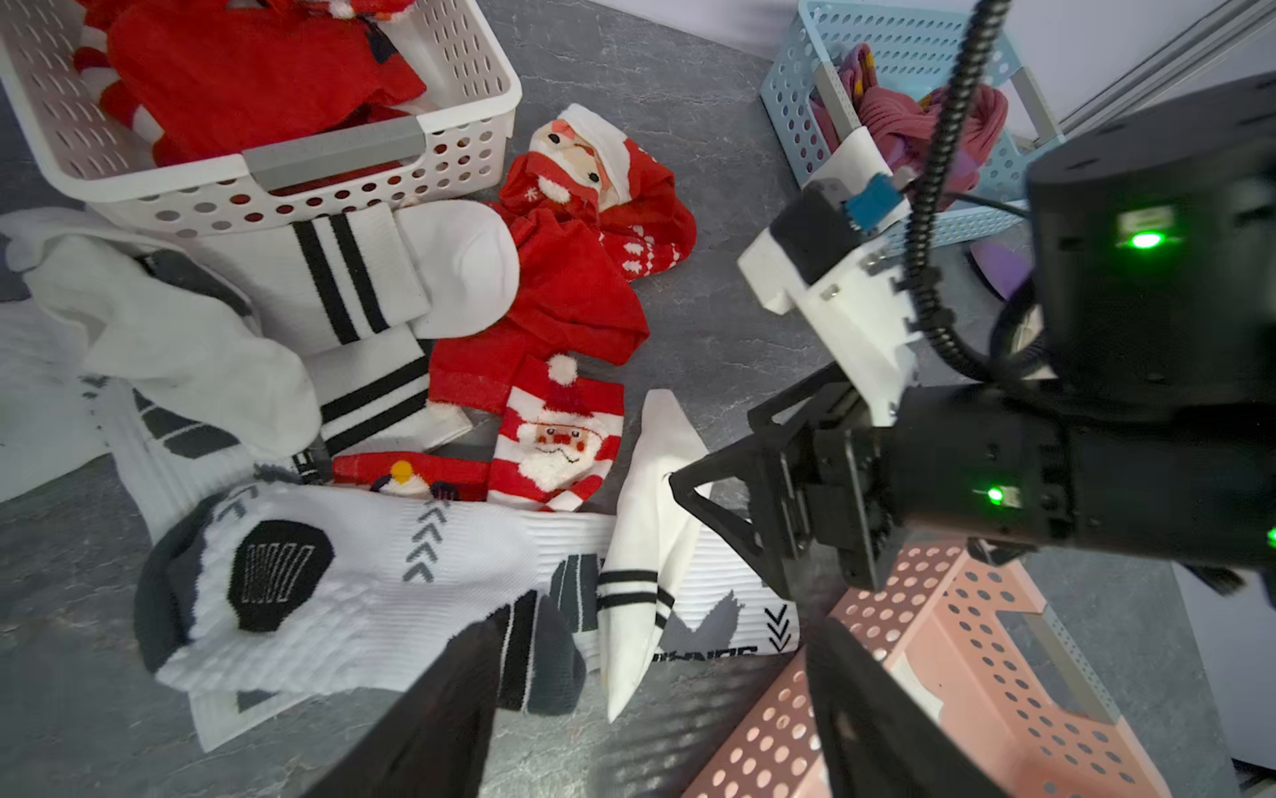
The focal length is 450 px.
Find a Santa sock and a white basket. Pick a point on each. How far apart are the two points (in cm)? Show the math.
Santa sock: at (565, 411), depth ≈ 29.8 cm
White basket: at (201, 197), depth ≈ 21.3 cm
Gap across the image ≈ 18.7 cm
Depth gap = 29.8 - 21.3 = 8.5 cm
Straight-line distance = √(gap across the image² + depth gap²) = √(18.7² + 8.5²) = 20.5 cm
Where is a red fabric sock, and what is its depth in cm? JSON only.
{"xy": [392, 472], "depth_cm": 24.8}
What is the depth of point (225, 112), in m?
0.23
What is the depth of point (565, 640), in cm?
22.9
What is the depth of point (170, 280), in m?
0.21
